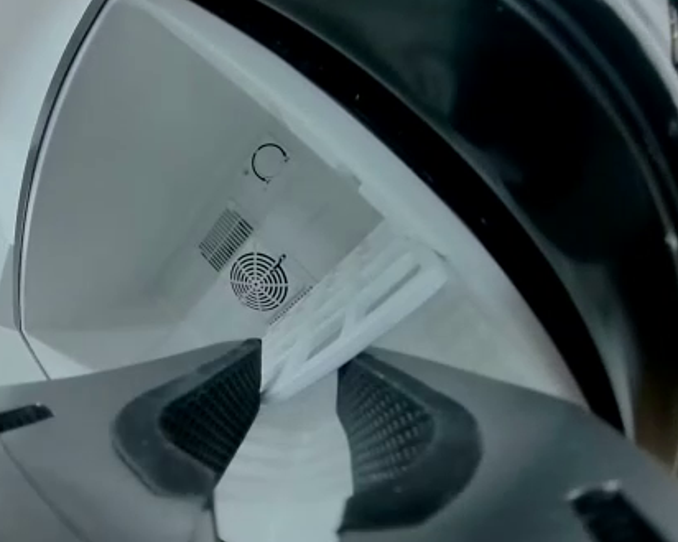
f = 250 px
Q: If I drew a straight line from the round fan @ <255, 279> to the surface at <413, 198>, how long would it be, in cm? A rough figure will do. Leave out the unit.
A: 27
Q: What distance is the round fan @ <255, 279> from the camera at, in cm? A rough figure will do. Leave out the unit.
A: 30
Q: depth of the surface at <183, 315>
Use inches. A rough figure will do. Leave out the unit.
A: 14
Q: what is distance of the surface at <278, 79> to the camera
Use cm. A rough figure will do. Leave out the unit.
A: 6
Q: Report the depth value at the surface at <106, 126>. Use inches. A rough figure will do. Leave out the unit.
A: 4
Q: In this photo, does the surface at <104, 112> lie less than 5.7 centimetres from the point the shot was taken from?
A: no
